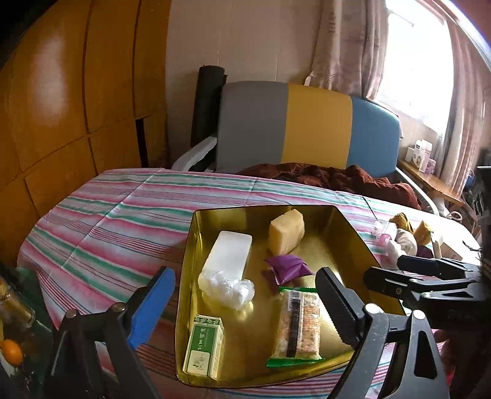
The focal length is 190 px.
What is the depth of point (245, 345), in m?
0.18
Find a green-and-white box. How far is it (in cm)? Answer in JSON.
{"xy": [204, 349], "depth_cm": 14.6}
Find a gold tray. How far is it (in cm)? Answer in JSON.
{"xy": [352, 236], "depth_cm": 27.7}
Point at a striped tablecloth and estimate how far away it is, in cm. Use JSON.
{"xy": [101, 233], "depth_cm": 31.2}
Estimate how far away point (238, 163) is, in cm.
100.5
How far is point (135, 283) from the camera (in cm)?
23.3
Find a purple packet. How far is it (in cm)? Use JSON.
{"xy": [288, 268], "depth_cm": 24.8}
